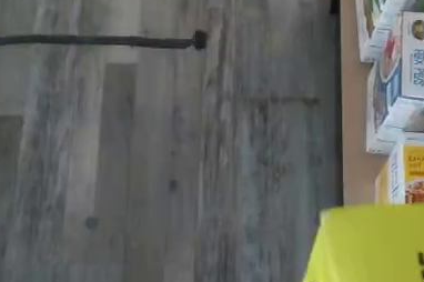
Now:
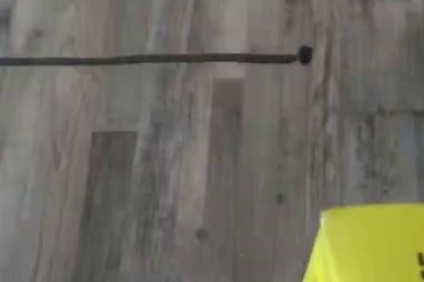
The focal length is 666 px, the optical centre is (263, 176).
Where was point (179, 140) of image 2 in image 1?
[68, 125]
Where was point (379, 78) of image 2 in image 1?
[272, 65]
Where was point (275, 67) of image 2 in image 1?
[169, 51]
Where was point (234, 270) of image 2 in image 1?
[125, 258]
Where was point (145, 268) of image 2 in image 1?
[32, 258]
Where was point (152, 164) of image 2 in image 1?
[40, 151]
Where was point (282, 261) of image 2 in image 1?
[174, 249]
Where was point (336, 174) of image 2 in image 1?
[229, 161]
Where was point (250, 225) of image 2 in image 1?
[142, 213]
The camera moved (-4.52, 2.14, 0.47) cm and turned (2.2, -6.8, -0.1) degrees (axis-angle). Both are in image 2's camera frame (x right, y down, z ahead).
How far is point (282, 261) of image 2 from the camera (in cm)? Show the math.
In image 1: (174, 249)
Lens distortion: small
Corrected for the turn = (174, 249) rotated by (-2.2, 6.8, 0.1) degrees = (253, 274)
Parallax in x = 253 - 282 = -29 px
Pixels from centre = 253 - 263 = -10 px
Depth = (focal length · move right - pixels from centre · move ahead) / parallax = (666 · (-4.52) - (-10) · 0.47) / (-29) = (-3010.32 - (-4.7)) / (-29) = -3005.62 / (-29) = 103.6 cm
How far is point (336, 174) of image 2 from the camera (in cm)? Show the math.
In image 1: (229, 161)
Lens distortion: small
Corrected for the turn = (229, 161) rotated by (-2.2, 6.8, 0.1) degrees = (308, 187)
Parallax in x = 308 - 336 = -28 px
Pixels from centre = 308 - 263 = 45 px
Depth = (focal length · move right - pixels from centre · move ahead) / parallax = (666 · (-4.52) - 45 · 0.47) / (-28) = (-3010.32 - 21.15) / (-28) = -3031.47 / (-28) = 108.3 cm
